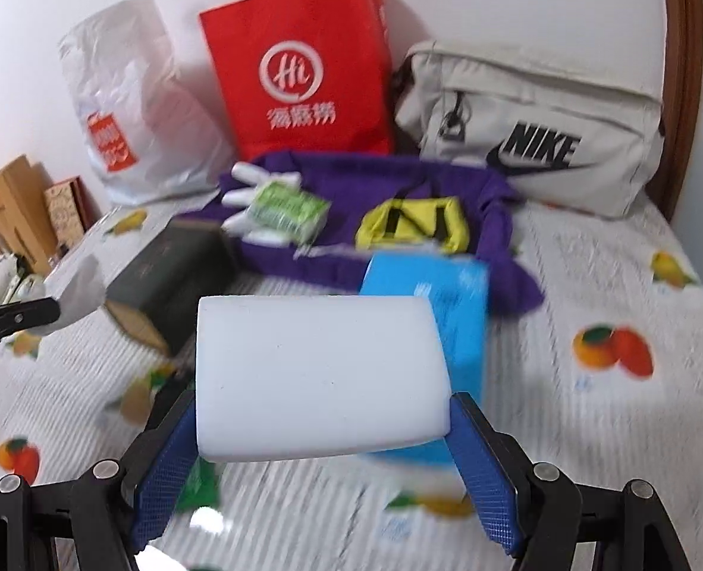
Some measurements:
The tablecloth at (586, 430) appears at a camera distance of 20 centimeters.
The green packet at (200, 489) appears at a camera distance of 20 centimeters.
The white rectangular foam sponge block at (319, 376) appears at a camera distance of 10 centimeters.
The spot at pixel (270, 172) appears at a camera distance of 50 centimeters.
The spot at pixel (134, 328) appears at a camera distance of 28 centimeters.
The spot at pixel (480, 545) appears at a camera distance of 16 centimeters.
